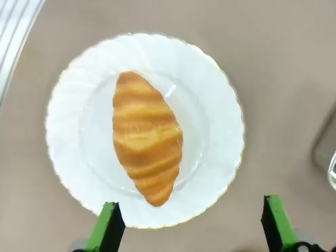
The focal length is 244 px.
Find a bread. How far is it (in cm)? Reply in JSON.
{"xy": [147, 137], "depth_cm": 22.4}
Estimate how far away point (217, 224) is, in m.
0.309
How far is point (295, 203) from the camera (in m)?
0.305
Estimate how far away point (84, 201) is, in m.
0.276
